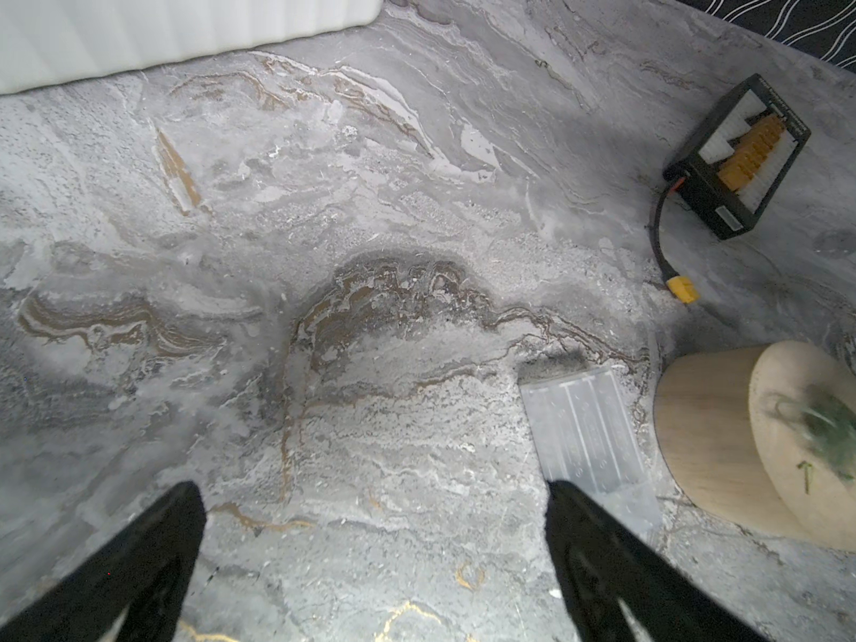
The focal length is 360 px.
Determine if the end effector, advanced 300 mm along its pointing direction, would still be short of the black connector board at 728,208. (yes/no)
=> No
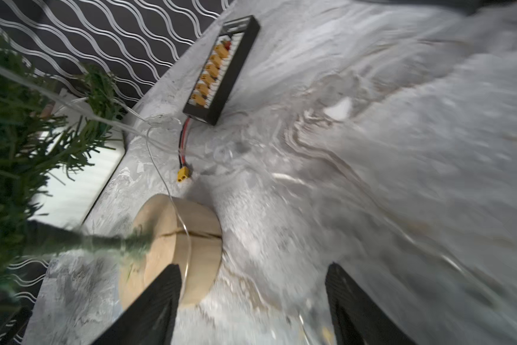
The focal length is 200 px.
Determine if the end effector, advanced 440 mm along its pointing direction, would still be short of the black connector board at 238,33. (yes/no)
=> No
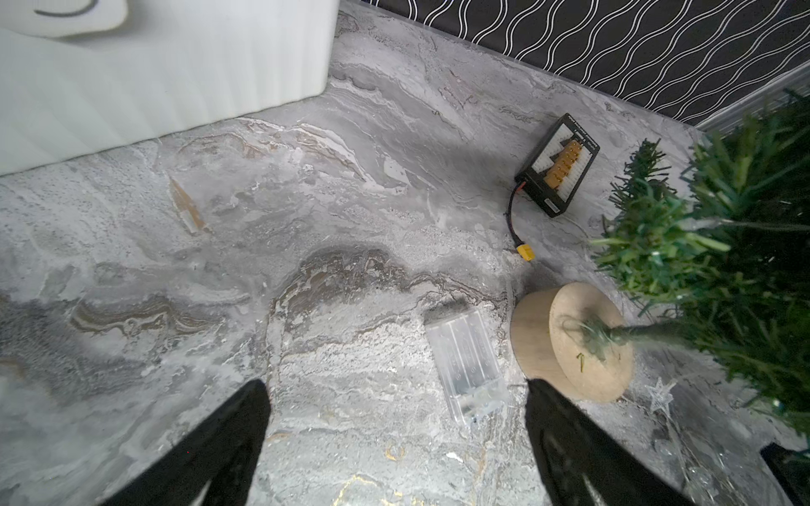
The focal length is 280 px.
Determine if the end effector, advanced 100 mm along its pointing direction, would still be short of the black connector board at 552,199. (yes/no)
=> Yes
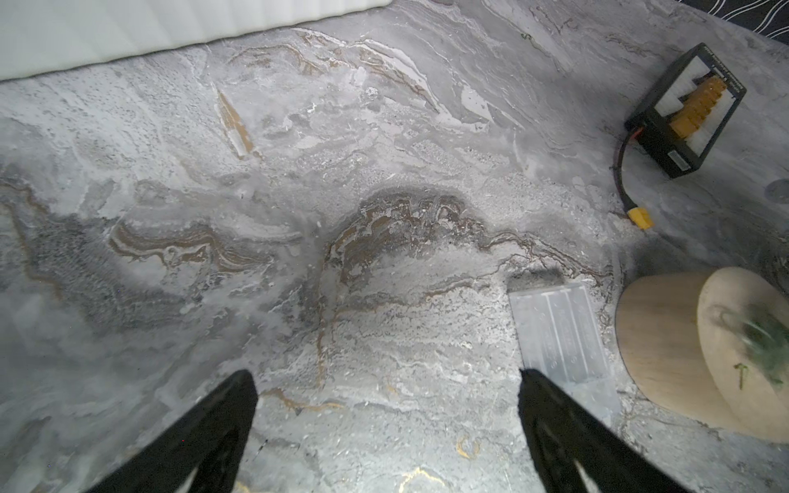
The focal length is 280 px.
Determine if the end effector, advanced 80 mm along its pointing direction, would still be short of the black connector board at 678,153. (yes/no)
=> Yes
